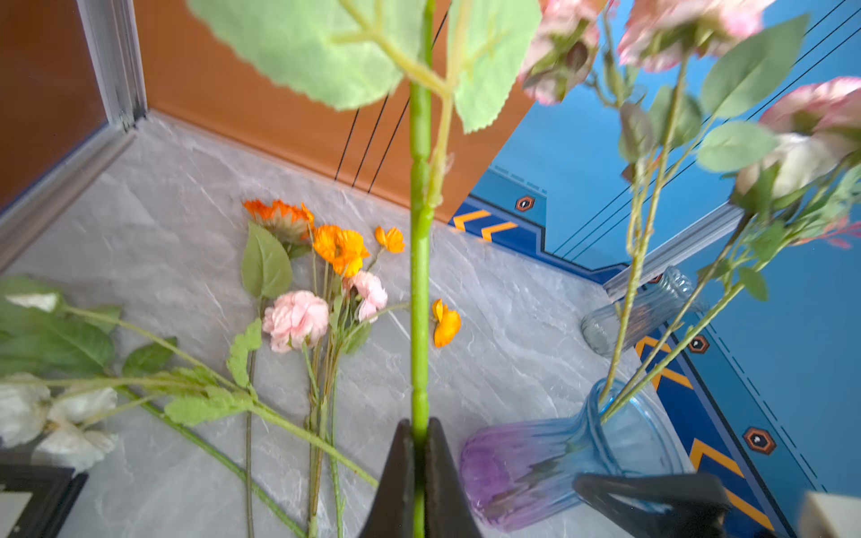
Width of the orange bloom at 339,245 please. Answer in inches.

3.2

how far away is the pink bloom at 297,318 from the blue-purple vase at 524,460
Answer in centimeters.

29.3

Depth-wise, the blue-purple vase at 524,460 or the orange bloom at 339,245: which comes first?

blue-purple vase

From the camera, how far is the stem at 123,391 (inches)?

11.4

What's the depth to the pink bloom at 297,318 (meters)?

0.357

